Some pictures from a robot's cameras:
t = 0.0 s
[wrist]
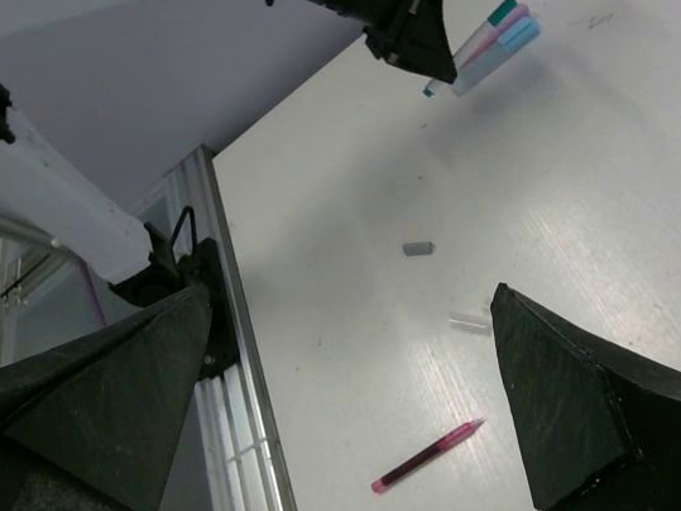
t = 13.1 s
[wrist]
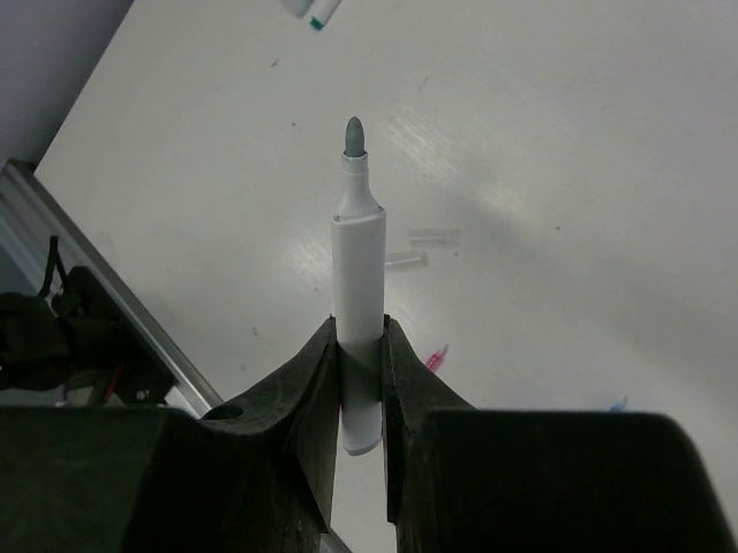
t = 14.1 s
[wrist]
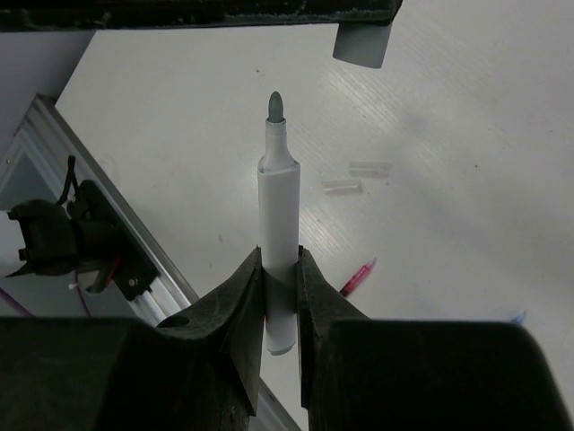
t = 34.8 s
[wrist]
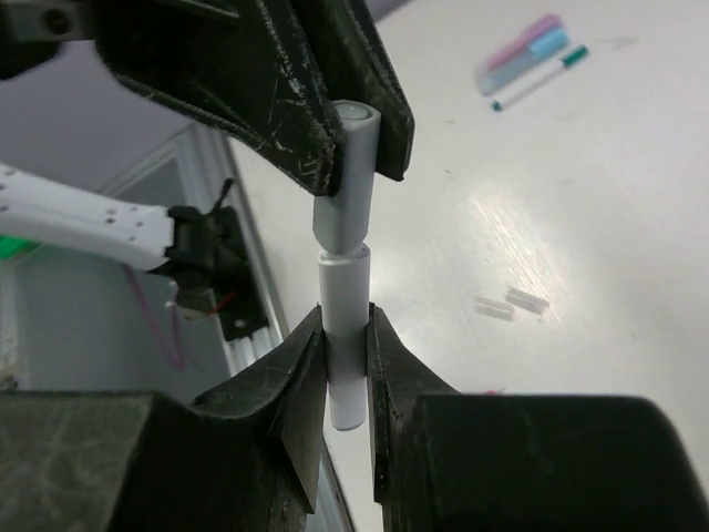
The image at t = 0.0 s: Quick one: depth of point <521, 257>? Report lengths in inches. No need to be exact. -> 18 in or so.
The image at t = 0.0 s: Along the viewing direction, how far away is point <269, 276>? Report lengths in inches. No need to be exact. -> 25 in or so.
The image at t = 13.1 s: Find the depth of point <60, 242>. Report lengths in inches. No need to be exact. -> About 22 in from the camera.
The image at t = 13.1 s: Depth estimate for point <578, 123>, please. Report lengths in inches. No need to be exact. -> It's 15 in away.
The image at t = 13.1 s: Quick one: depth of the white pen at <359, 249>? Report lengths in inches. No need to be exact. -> It's roughly 4 in from the lens.
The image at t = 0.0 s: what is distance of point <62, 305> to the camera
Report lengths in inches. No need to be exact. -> Roughly 36 in from the viewpoint.
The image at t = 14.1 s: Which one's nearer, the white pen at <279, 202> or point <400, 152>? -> The white pen at <279, 202> is closer to the camera.
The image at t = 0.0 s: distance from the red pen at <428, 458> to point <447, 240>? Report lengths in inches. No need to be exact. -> Just about 8 in.
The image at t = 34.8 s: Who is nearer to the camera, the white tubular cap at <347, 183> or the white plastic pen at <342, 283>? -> Pretty sure it's the white tubular cap.
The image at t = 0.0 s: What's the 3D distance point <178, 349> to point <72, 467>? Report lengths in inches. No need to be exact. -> ~2 in
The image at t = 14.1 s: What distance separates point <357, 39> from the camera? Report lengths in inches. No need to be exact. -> Point <357, 39> sits about 3 in away.
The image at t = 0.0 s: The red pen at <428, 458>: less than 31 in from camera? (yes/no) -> Yes.
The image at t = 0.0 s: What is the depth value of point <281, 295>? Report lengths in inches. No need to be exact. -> The camera is 24 in from point <281, 295>.
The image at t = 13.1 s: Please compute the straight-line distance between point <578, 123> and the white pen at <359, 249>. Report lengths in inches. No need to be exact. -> Straight line: 13 in.
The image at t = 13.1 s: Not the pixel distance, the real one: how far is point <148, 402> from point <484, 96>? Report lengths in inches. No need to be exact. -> Looks like 19 in.
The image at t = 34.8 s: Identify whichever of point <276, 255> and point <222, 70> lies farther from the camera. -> Point <276, 255> is the farther one.
